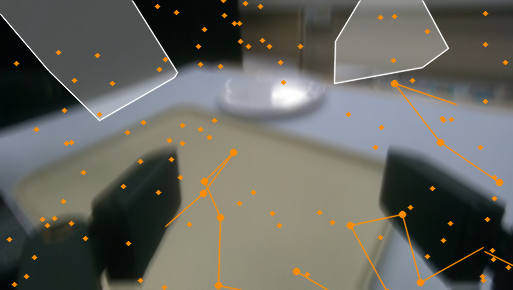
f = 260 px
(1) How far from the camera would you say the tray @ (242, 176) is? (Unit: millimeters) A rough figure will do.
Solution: 315mm.
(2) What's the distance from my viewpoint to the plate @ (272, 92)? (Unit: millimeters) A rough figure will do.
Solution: 532mm.
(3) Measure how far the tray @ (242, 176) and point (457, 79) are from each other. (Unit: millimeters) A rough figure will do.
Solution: 1424mm.
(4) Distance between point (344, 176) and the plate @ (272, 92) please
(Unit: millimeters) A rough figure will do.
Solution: 280mm.
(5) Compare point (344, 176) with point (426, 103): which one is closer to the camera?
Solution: Point (344, 176).
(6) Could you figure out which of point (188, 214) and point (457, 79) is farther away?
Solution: Point (457, 79).
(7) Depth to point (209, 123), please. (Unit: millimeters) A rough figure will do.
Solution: 431mm.
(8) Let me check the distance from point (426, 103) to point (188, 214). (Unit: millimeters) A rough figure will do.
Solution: 428mm.
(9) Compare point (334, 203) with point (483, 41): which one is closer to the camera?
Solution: Point (334, 203).
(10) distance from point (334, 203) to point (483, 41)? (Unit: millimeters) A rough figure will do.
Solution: 1391mm.
